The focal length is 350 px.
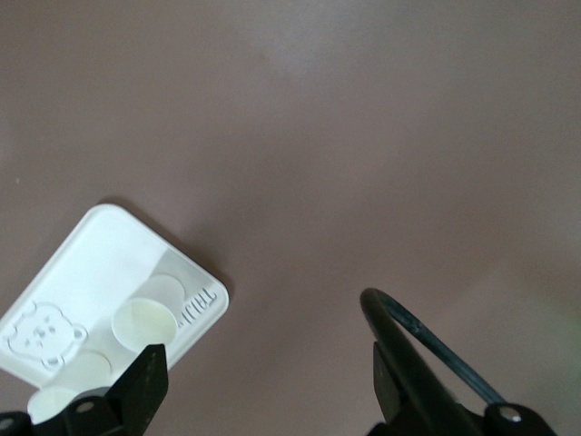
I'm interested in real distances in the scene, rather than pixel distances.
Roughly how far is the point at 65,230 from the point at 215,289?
0.686 feet

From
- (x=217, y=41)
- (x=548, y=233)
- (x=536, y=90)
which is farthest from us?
(x=548, y=233)

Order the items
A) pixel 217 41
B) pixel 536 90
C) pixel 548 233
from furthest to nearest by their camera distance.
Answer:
pixel 548 233, pixel 536 90, pixel 217 41

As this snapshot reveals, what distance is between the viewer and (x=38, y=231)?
452 millimetres

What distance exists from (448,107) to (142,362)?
1.438ft

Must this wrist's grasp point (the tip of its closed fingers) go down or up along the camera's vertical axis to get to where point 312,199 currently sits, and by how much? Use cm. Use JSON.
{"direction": "up", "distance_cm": 8.6}

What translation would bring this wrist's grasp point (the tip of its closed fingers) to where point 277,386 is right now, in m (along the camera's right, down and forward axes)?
(-0.013, 0.206, 0.392)

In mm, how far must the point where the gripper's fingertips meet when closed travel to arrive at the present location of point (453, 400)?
84

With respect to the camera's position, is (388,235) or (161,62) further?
(388,235)

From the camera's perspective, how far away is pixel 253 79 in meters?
0.411

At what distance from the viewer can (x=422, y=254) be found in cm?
49.6

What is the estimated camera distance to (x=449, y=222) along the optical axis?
1.583 feet

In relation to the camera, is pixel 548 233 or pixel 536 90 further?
pixel 548 233

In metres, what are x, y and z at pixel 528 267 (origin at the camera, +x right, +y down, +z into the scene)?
(0.349, 0.071, 0.514)

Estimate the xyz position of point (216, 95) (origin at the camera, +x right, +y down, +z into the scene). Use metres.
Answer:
(-0.090, -0.146, 0.414)

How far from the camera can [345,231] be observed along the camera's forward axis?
1.568 ft

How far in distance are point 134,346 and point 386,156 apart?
1.268ft

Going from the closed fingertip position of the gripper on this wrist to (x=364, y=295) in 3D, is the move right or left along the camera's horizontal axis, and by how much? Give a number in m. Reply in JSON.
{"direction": "right", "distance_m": 0.043}

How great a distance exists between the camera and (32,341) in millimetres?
502

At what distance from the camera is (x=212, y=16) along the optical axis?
0.387 meters

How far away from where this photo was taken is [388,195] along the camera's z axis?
465 millimetres

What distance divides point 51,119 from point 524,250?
64.7 cm

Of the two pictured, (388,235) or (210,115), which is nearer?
(210,115)

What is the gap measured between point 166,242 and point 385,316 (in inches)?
15.06

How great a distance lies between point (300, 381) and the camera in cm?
55.5

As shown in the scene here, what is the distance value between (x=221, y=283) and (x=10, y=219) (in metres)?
0.281

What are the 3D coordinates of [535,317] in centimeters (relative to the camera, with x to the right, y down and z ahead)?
(37.9, 15.3, 54.2)
